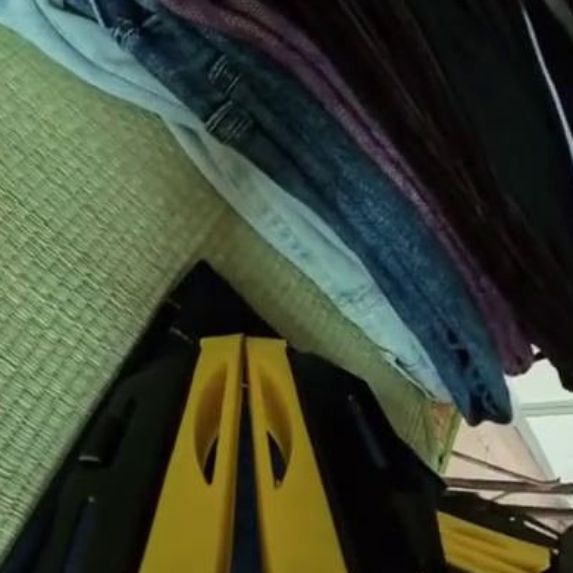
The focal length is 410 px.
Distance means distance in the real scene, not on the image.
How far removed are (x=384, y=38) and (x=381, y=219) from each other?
0.351 feet

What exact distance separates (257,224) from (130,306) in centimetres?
11.4

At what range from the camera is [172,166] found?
0.28 meters

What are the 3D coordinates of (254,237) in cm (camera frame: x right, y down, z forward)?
(-2.3, -3.8, 31.3)

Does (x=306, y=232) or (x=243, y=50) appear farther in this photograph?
(x=306, y=232)

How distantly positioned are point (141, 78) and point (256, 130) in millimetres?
83

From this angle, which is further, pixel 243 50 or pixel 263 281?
pixel 263 281

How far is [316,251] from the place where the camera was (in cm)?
30.8

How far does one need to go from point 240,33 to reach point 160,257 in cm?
14.4

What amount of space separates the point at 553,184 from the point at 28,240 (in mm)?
299

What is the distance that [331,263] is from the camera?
0.31 meters

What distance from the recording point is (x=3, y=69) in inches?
8.54

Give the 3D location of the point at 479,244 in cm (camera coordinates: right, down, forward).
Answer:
(12.6, -3.0, 25.8)

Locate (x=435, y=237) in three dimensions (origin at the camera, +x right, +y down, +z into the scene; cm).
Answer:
(10.1, -3.5, 27.3)

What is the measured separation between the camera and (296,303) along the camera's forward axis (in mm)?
322

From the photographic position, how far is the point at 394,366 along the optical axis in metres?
0.38

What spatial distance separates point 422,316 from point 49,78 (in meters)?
0.31

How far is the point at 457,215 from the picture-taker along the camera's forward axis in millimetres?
246

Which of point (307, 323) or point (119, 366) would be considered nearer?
point (119, 366)

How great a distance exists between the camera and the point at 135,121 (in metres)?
0.27

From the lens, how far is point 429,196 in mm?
246
